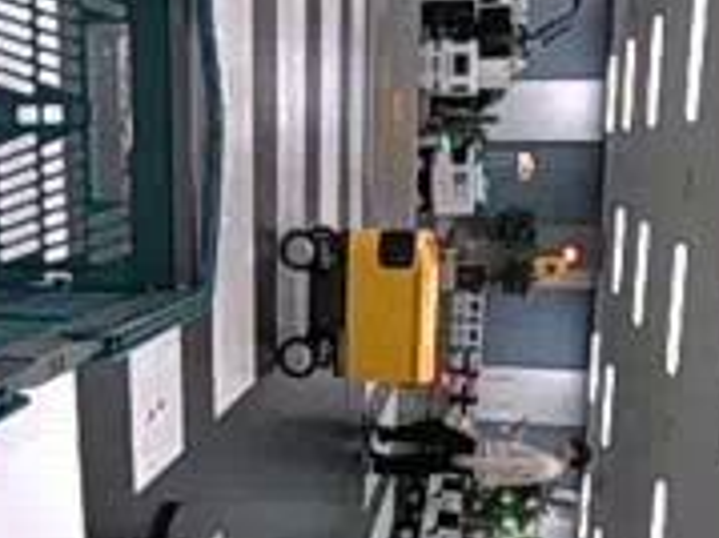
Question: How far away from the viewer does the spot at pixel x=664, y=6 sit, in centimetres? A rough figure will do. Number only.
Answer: 995

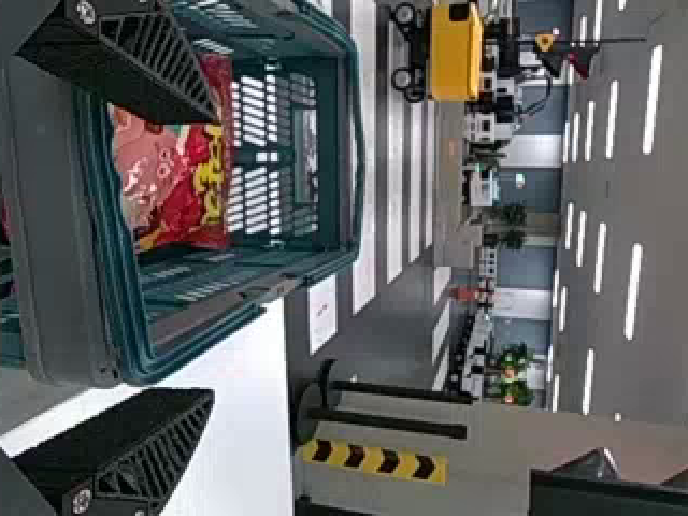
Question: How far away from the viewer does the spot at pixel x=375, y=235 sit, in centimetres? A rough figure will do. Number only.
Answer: 373

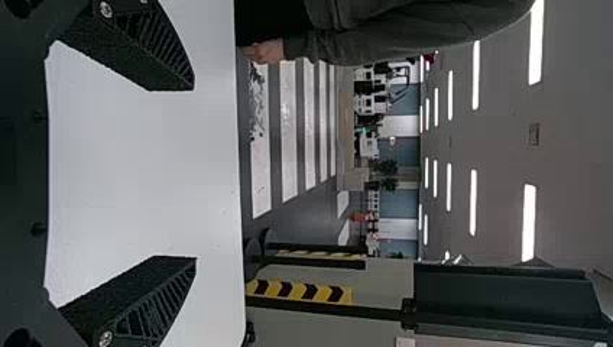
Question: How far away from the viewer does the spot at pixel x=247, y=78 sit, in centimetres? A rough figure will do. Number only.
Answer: 240

